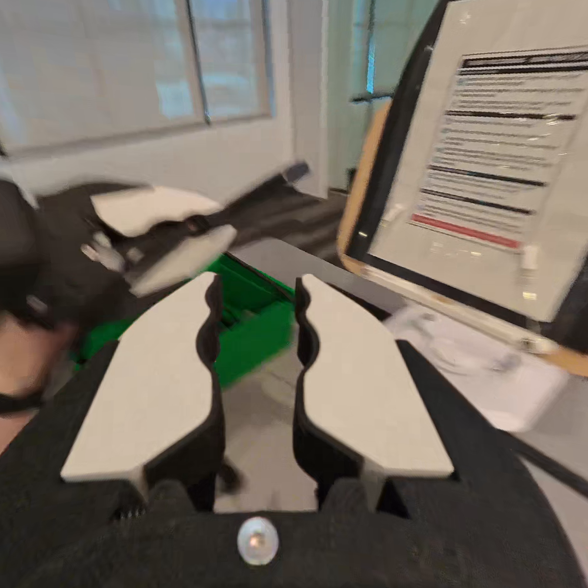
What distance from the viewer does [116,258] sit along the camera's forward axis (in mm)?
227

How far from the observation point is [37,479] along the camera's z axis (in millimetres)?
57

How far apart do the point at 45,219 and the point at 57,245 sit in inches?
0.66

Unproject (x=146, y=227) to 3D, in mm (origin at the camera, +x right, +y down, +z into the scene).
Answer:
(-101, -45, 230)

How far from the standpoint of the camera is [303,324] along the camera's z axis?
103 mm

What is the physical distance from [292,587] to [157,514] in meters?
0.023

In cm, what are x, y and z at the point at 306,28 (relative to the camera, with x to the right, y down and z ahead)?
(8.8, -223.0, 298.6)

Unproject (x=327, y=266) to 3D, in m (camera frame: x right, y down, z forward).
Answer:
(0.069, -0.059, 0.786)

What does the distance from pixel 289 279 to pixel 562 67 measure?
511mm

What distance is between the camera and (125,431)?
6.7 cm

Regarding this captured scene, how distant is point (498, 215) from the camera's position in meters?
0.378

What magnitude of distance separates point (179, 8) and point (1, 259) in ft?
10.808

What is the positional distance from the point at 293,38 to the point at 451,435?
3.793 m

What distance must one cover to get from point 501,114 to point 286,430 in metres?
0.413

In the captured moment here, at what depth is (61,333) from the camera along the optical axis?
241 millimetres

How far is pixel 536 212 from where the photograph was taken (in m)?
0.355

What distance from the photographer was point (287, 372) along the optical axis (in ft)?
1.701

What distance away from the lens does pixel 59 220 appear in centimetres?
20.1
